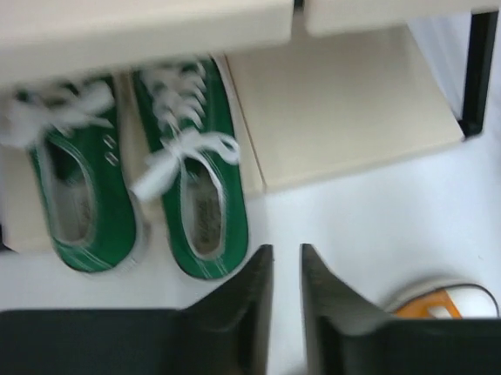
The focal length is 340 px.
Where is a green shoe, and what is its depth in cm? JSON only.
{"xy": [183, 97], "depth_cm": 27.7}
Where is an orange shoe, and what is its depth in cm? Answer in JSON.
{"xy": [446, 297], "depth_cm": 29.9}
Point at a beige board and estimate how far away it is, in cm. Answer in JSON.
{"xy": [340, 104], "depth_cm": 36.8}
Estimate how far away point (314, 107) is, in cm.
36.3
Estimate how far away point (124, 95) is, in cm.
32.6
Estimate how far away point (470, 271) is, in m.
0.354
